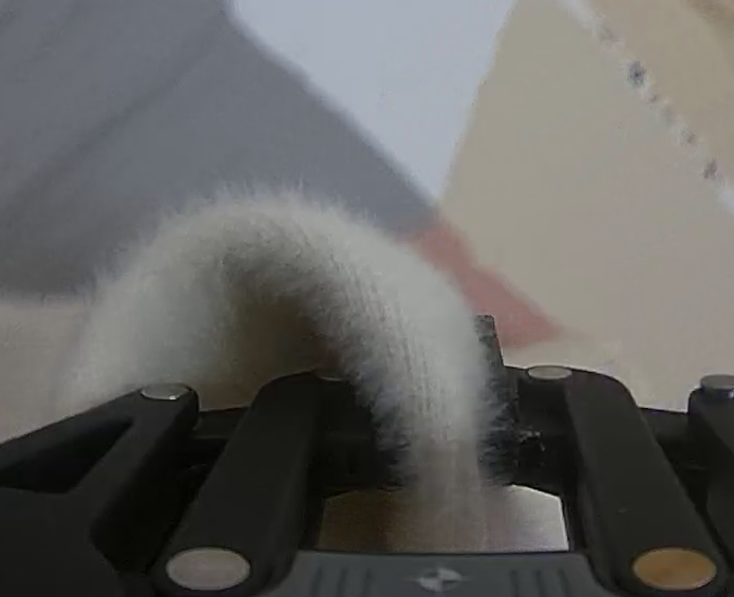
Report the depth value at the point at x=515, y=594.
=> 0.064 meters.
I want to know how far the point at x=331, y=155 is from the camera.
=> Estimated at 0.255 meters.
what depth is the point at x=568, y=244 at
=> Somewhere near 0.337 meters.
Checking: how far is the point at x=599, y=47 from my camera right now?
=> Roughly 0.431 meters from the viewpoint.
If I'm looking through this camera, how far away is the point at x=500, y=148?
=> About 0.323 meters from the camera.
Which is at a greater distance from the camera, the point at x=333, y=35 or the point at x=586, y=122?
=> I'd go with the point at x=586, y=122.
